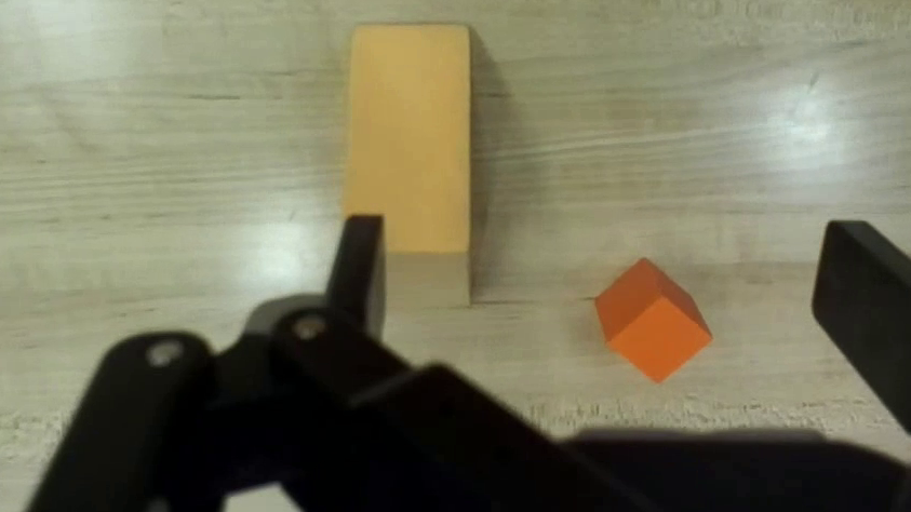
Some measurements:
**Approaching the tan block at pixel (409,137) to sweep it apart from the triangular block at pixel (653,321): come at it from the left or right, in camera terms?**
right

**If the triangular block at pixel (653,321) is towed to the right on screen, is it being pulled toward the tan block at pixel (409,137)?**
no

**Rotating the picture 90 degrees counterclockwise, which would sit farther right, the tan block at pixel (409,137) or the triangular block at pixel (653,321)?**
the triangular block

